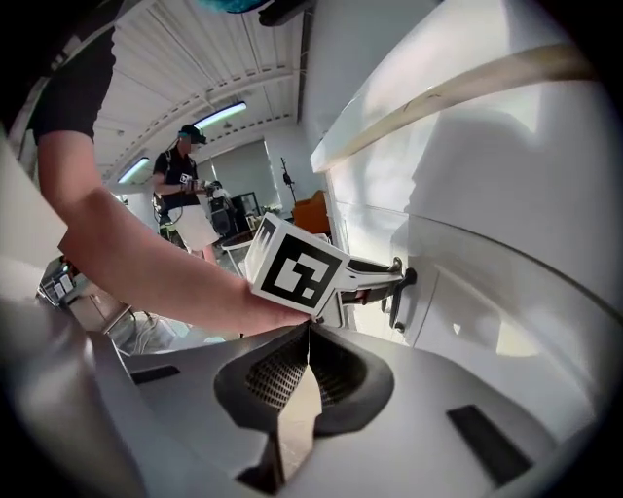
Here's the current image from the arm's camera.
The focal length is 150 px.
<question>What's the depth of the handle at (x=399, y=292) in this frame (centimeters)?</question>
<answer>~16.9 cm</answer>
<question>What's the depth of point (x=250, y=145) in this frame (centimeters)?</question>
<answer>~325.5 cm</answer>
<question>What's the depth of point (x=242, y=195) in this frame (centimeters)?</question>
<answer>~308.5 cm</answer>
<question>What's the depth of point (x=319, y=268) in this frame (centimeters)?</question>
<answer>~12.0 cm</answer>
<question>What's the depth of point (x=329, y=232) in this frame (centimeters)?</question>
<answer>~194.1 cm</answer>
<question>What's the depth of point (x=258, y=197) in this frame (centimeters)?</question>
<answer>~376.1 cm</answer>
